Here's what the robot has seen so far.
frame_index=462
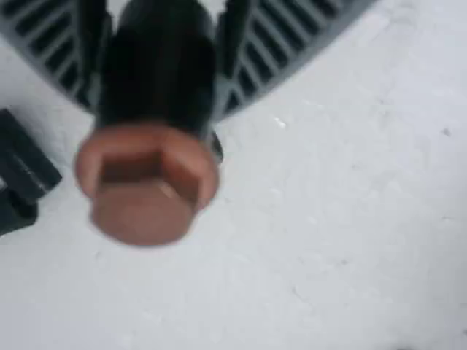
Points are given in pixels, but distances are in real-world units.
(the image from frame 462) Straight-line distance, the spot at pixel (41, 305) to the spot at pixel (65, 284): 2.4 cm.
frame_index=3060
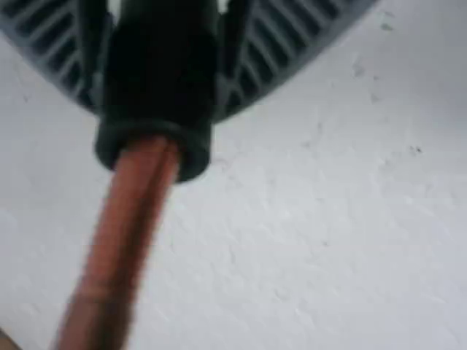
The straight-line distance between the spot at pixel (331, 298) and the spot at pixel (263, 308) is 4.7 cm.
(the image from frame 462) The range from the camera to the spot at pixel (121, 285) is 24.7 cm.
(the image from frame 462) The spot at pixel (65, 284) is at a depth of 24.5 cm.
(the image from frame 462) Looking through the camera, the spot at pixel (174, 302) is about 24.8 cm away.
